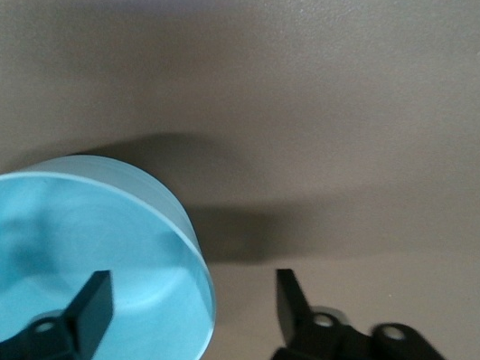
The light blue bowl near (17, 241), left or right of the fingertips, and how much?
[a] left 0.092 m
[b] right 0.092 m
a
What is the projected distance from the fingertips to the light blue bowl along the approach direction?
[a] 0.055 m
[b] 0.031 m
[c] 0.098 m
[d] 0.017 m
d
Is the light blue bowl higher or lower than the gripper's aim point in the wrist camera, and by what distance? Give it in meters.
Up 0.014 m.
